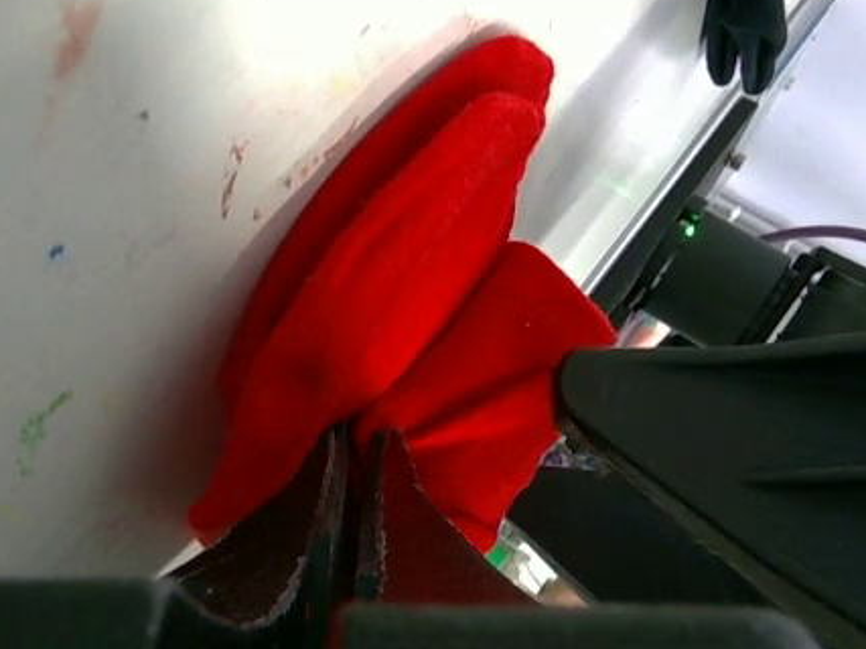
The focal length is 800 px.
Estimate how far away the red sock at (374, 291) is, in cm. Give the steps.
Real size: about 7.1 cm
Edges: (219, 461), (541, 110)
Size in pixels = sqrt((541 - 219)^2 + (461 - 110)^2) = 476 px
Depth = focal length * real size / size in pixels = 800 * 7.1 / 476 = 11.9 cm
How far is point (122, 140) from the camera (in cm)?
6.6
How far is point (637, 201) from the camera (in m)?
0.341
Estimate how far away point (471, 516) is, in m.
0.153
